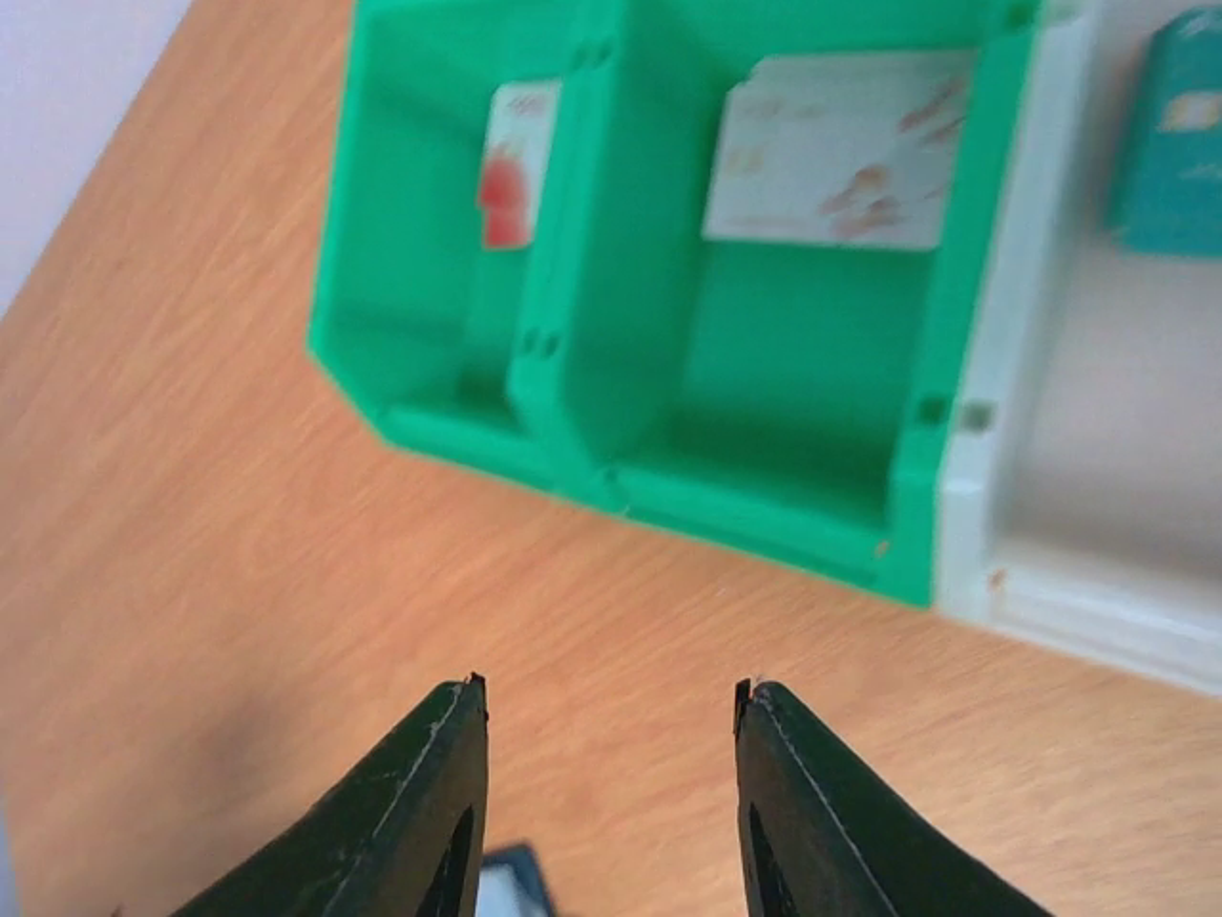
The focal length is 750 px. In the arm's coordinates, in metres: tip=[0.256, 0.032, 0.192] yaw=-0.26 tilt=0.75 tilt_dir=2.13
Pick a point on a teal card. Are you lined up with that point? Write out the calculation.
Teal card: at (1169, 134)
Going straight down, the gripper lands at: (893, 586)
Gap right in the picture ~ 0.066 m
Gap up in the picture ~ 0.120 m
Picture right, in the arm's axes = (cos(yaw), sin(yaw)) = (cos(-0.26), sin(-0.26)) = (0.966, -0.257)
Picture up, in the arm's axes = (-sin(yaw), cos(yaw)) = (0.257, 0.966)
Move = gap right * picture right + gap up * picture up = 0.066 * (0.966, -0.257) + 0.120 * (0.257, 0.966) = (0.095, 0.099) m
Target = tip + move = (0.256, 0.032) + (0.095, 0.099) = (0.351, 0.131) m
Distance to move = sqrt(0.095**2 + 0.099**2) = 0.137 m
Lined up (within 0.02 m)? 0.137 >= 0.02, so no
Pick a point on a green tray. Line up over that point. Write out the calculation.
Green tray: at (631, 440)
Going straight down, the gripper lands at: (893, 586)
Gap right in the picture ~ -0.092 m
Gap up in the picture ~ 0.045 m
Picture right, in the arm's axes = (cos(yaw), sin(yaw)) = (cos(-0.26), sin(-0.26)) = (0.966, -0.257)
Picture up, in the arm's axes = (-sin(yaw), cos(yaw)) = (0.257, 0.966)
Move = gap right * picture right + gap up * picture up = -0.092 * (0.966, -0.257) + 0.045 * (0.257, 0.966) = (-0.077, 0.067) m
Target = tip + move = (0.256, 0.032) + (-0.077, 0.067) = (0.179, 0.099) m
Distance to move = sqrt((-0.077)**2 + 0.067**2) = 0.102 m
Already lined up (within 0.02 m)? 0.102 >= 0.02, so no
